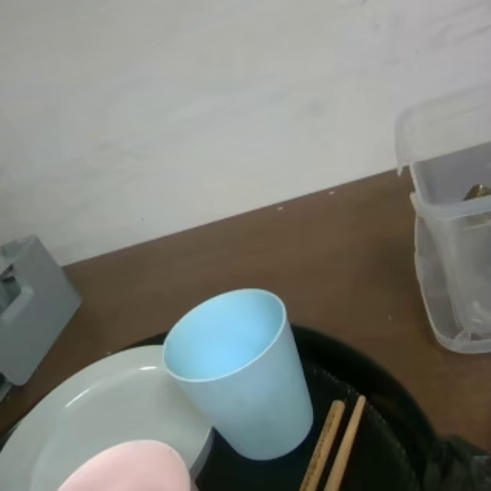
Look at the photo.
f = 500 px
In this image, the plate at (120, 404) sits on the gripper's left.
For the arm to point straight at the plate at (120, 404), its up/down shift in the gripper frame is 0.198 meters down.
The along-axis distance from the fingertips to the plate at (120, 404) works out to 0.259 meters.
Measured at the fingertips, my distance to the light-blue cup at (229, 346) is 0.232 meters.
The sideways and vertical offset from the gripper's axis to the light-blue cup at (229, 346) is 0.027 meters right and 0.106 meters down.
